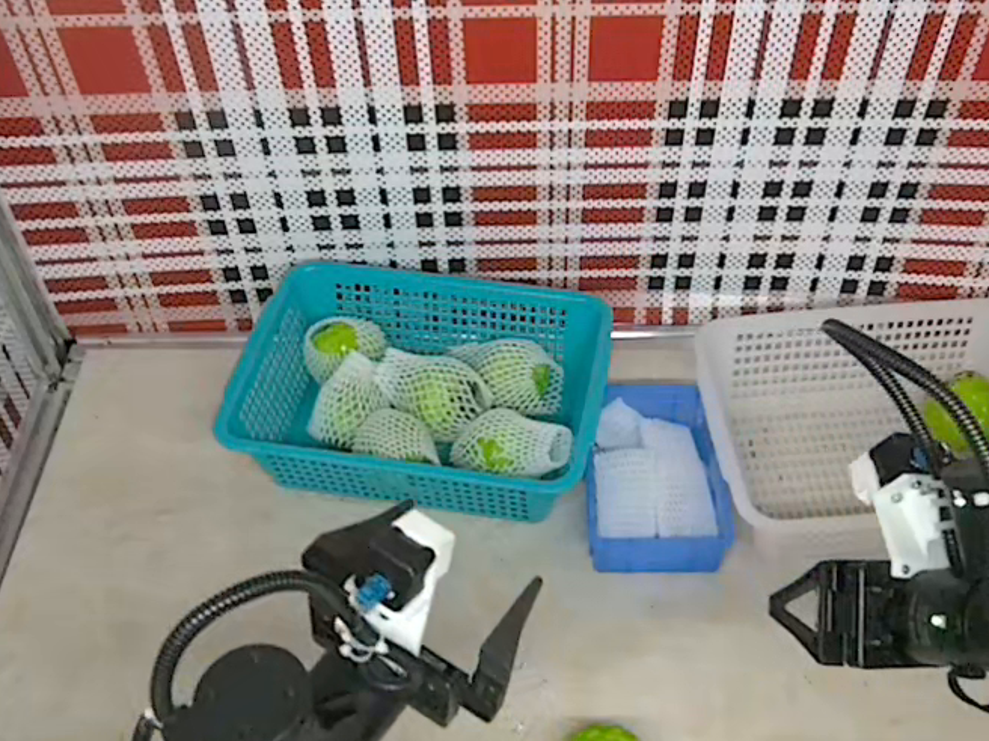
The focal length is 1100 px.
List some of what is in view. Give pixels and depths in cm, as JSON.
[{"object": "teal plastic basket", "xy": [266, 398], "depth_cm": 110.2}, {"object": "stack of white foam nets", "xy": [650, 479], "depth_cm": 105.8}, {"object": "blue plastic tray", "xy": [679, 402], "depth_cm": 112.4}]
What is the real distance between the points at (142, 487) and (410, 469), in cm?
28.7
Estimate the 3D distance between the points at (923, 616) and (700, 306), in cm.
67.4
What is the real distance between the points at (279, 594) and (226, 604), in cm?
2.5
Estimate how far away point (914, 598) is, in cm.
66.4
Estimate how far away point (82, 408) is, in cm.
119.1
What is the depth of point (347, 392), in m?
1.085
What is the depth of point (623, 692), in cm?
95.0
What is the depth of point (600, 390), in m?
1.053
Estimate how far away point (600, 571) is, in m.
1.039
